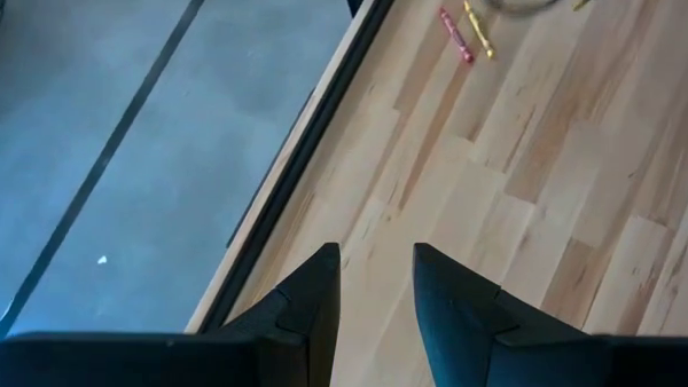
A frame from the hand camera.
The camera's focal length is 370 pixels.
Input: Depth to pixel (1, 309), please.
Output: 1.62 m.
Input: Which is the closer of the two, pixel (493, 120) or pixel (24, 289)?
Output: That would be pixel (493, 120).
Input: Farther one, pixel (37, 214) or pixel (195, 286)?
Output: pixel (37, 214)
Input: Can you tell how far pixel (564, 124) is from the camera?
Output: The depth is 0.43 m.
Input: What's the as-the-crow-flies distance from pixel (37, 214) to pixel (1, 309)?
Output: Around 0.43 m.
